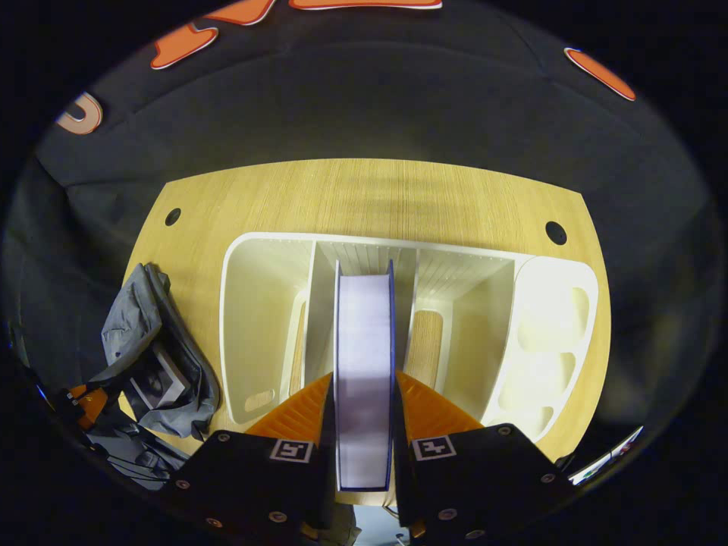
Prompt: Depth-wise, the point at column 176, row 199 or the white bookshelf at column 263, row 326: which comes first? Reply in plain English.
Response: Checking the point at column 176, row 199 against the white bookshelf at column 263, row 326, the one with less depth is the white bookshelf at column 263, row 326.

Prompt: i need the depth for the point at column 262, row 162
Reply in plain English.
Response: The image puts the point at column 262, row 162 at a depth of 47 centimetres.

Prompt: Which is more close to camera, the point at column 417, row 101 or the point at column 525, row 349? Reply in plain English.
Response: Of the point at column 417, row 101 and the point at column 525, row 349, the one in front from the camera's view is the point at column 525, row 349.

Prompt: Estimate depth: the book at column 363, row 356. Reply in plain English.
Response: The depth of the book at column 363, row 356 is 14 centimetres.

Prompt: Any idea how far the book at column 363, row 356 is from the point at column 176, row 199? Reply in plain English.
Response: The 3D distance between the book at column 363, row 356 and the point at column 176, row 199 comes to 68 centimetres.

